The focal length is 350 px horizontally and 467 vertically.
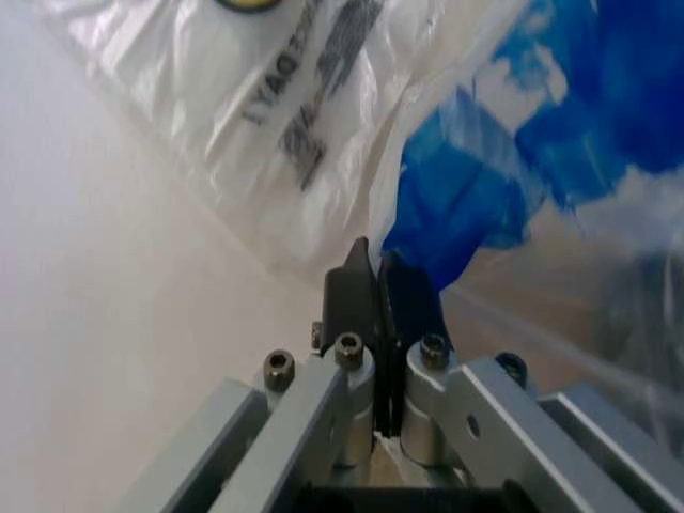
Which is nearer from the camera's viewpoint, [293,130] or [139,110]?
[139,110]

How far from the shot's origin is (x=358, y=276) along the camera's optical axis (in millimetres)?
118

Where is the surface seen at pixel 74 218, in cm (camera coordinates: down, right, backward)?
(-2.2, -19.3, -25.0)

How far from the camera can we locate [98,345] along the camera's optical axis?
10.67 inches

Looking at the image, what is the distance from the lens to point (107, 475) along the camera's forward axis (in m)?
0.29

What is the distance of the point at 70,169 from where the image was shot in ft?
0.80

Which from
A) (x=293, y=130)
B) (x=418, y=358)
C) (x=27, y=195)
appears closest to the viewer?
(x=418, y=358)

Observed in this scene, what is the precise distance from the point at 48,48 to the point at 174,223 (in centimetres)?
11.7

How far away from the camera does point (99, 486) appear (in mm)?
286

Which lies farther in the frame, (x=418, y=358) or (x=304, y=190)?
(x=304, y=190)

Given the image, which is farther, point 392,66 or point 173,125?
point 392,66

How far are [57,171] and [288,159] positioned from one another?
169 mm

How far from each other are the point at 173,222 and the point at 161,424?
137 millimetres

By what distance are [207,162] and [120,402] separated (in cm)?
16.6

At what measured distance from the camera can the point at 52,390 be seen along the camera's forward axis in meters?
0.26

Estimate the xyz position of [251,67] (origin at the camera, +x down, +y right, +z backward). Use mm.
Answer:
(-118, -73, -285)

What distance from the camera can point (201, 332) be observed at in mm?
320

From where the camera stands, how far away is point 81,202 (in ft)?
0.82

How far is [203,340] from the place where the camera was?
1.057 feet

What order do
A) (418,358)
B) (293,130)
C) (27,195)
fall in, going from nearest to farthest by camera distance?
(418,358) < (27,195) < (293,130)

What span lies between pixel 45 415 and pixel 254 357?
0.545 ft

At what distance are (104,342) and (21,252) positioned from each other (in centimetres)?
7.2

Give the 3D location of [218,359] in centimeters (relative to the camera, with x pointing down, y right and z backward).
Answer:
(7.2, -11.7, -33.4)
